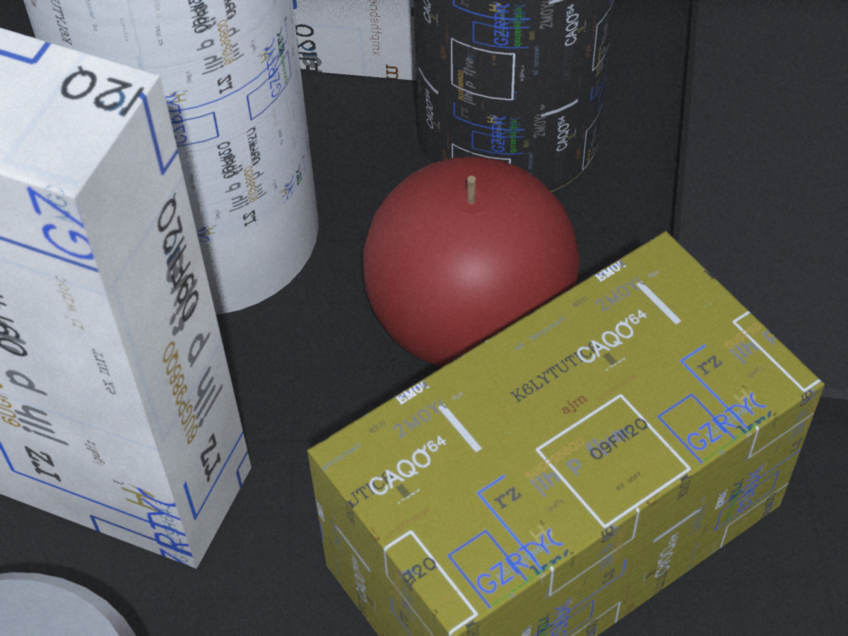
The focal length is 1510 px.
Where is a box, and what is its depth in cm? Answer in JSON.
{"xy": [567, 459], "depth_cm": 39.4}
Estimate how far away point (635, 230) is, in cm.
52.8
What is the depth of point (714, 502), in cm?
42.0
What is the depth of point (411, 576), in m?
0.376
